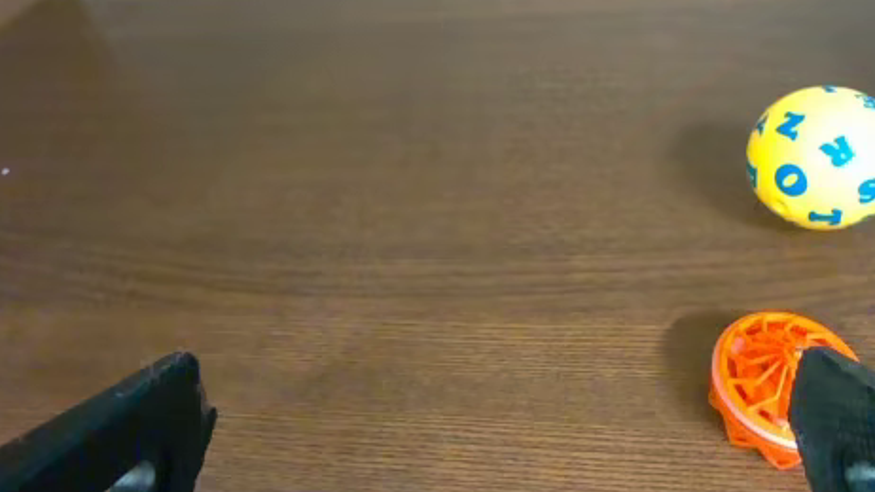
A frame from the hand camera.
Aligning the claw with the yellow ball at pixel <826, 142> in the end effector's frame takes 133 mm right and 31 mm down.
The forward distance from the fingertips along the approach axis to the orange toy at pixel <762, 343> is 103 mm.
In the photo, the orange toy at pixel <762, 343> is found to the right of the gripper.
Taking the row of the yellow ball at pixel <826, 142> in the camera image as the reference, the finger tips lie below it.
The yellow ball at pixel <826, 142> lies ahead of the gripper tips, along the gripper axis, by 162 mm.
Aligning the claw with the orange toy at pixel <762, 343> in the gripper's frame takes 94 mm right and 86 mm down.
